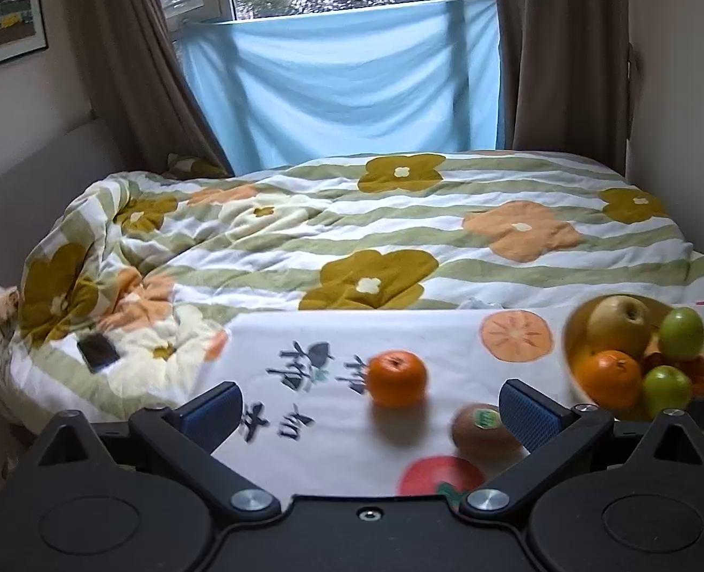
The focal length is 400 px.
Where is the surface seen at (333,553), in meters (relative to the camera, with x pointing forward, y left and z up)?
(0.050, 0.003, -0.040)

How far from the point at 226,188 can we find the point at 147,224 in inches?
11.62

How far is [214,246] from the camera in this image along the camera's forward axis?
1052 mm

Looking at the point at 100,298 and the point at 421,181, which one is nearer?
the point at 100,298

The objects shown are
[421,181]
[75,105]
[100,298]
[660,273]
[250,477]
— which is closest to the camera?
[250,477]

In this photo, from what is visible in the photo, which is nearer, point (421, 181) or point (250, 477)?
point (250, 477)

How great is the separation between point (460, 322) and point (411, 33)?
4.426ft

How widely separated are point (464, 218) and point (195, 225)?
75.9 cm

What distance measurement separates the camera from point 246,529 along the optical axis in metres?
0.054

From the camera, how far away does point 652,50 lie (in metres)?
0.887

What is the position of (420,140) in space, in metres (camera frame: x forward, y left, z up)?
(1.570, -0.280, 0.606)

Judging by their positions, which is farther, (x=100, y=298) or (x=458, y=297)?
(x=100, y=298)

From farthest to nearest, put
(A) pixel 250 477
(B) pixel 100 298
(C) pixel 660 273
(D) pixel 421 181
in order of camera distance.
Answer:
(D) pixel 421 181
(B) pixel 100 298
(C) pixel 660 273
(A) pixel 250 477

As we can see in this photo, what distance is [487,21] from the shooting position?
1246 mm

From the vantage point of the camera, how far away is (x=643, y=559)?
36 millimetres

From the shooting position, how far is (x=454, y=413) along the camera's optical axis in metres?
0.347

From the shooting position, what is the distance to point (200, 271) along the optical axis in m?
0.976

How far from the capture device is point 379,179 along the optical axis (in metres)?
1.217

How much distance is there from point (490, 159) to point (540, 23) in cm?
56.4

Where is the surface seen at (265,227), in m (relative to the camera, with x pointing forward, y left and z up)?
(1.076, 0.237, 0.161)

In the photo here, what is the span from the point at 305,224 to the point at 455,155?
1.846 feet

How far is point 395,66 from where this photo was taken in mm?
1407

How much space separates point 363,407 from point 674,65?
1.347 m
